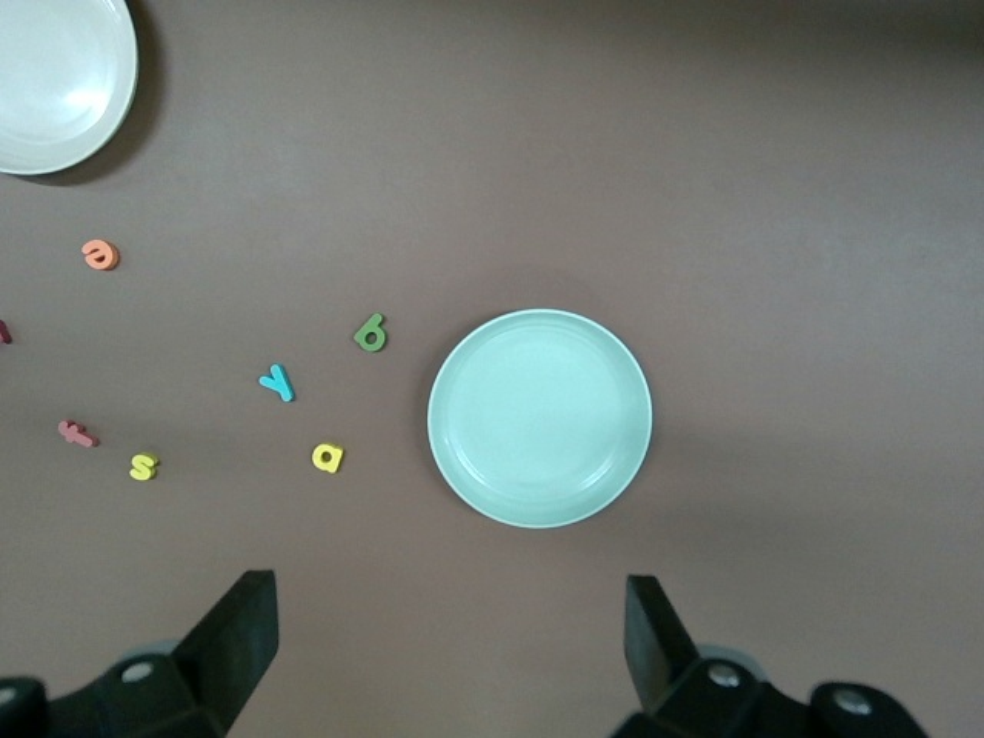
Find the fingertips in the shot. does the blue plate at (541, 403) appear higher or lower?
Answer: In the shot, the blue plate at (541, 403) appears higher than the fingertips.
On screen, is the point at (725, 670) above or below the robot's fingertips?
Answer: The point at (725, 670) appears below the robot's fingertips in the image.
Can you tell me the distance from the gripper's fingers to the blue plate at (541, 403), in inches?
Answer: The distance separating the blue plate at (541, 403) from the fingertips is 15.2 in.
